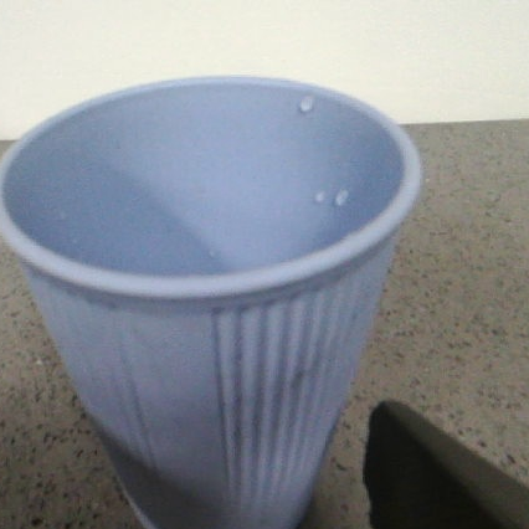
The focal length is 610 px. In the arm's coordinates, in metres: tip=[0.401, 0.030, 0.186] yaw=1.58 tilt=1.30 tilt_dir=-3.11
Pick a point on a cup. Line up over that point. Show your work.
Cup: at (206, 311)
Going straight down, the gripper lands at: (189, 449)
Offset right in the picture: about 0.006 m
Offset up in the picture: about 0.000 m
Picture right, in the arm's axes = (cos(yaw), sin(yaw)) = (cos(1.58), sin(1.58)) = (-0.009, 1.000)
Picture up, in the arm's axes = (-sin(yaw), cos(yaw)) = (-1.000, -0.009)
Move = offset right * picture right + offset up * picture up = 0.006 * (-0.009, 1.000) + 0.000 * (-1.000, -0.009) = (0.000, 0.006) m
Goal = tip + move = (0.401, 0.030) + (0.000, 0.006) = (0.401, 0.036) m
Distance to move = sqrt(0.000^2 + 0.006^2) = 0.006 m
Lined up before moving (within 0.02 m)? 0.006 < 0.02, so yes
